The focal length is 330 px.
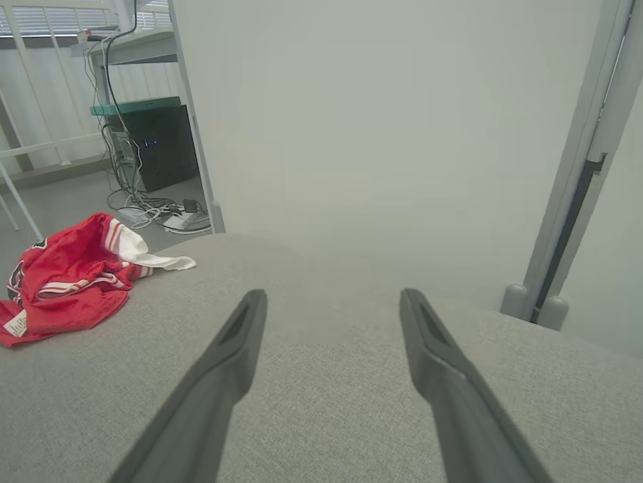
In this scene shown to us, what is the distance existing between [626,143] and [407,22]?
405 millimetres

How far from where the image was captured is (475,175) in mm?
630

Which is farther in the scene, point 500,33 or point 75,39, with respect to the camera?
point 75,39

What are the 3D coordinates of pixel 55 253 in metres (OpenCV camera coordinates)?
(-0.356, 0.017, 0.440)

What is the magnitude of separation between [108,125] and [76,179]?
1.00 metres

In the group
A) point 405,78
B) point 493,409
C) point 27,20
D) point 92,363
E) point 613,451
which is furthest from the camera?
point 27,20

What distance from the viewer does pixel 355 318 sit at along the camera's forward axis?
0.37 m

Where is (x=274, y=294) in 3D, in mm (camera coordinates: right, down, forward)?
(-61, 69, 422)

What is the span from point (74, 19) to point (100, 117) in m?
1.38

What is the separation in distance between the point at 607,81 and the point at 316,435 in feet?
2.00

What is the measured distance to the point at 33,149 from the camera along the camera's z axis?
258.9 centimetres

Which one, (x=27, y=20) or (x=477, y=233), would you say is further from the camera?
(x=27, y=20)

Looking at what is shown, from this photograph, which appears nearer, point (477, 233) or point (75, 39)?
point (477, 233)

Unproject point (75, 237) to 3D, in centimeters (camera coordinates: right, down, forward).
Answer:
(-34.2, -0.6, 46.0)

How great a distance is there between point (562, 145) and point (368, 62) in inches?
15.20

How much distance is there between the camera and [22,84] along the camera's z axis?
2.53 metres

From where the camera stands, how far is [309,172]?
34.70 inches

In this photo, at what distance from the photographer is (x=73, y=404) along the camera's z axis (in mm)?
285

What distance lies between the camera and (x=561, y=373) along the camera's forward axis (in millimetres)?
293

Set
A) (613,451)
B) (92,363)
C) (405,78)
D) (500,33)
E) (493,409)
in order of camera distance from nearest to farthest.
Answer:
(493,409) < (613,451) < (92,363) < (500,33) < (405,78)

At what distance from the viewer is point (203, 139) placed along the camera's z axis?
1097mm

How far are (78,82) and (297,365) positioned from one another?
3.44 meters

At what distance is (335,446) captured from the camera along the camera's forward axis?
0.23 meters
